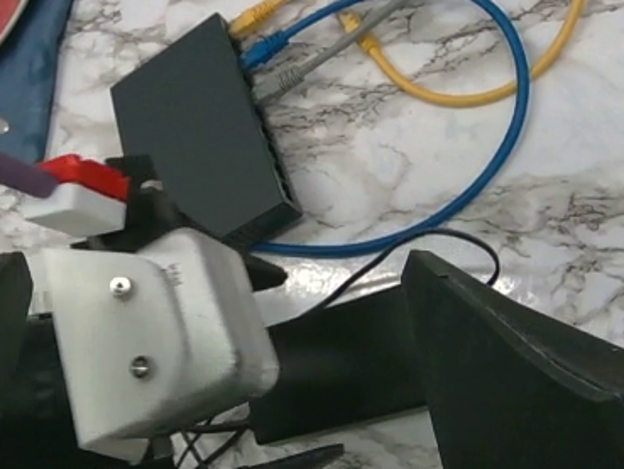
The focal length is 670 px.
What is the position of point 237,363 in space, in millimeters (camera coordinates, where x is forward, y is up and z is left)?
(148, -28, 17)

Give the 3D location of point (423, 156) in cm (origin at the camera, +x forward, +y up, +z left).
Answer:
(37.8, 4.4, -6.2)

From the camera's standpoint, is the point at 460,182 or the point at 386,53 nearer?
the point at 460,182

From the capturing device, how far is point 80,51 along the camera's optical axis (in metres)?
0.53

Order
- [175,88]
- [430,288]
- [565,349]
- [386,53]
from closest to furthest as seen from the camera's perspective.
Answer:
[565,349] < [430,288] < [386,53] < [175,88]

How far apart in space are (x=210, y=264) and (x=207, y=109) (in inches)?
10.81

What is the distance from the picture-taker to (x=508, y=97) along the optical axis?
14.36 inches

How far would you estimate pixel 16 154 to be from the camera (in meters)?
0.52

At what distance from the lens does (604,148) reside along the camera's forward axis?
0.34m

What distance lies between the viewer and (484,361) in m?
0.11

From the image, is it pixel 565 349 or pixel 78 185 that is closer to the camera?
pixel 565 349

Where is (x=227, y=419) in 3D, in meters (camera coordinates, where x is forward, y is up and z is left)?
(0.394, -0.107, 0.050)

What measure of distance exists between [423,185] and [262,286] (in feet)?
0.36

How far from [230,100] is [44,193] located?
272mm

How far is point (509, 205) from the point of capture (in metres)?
0.35

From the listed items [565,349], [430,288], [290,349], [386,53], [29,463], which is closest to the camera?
[565,349]

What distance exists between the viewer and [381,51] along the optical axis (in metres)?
0.40

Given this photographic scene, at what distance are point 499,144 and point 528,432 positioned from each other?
0.944 ft

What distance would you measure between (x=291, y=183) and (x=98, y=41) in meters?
0.24

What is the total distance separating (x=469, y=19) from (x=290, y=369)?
0.726ft

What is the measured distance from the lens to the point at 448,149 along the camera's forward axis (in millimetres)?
373

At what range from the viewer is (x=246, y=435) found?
38.7 cm

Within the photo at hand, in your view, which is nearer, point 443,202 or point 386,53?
point 443,202
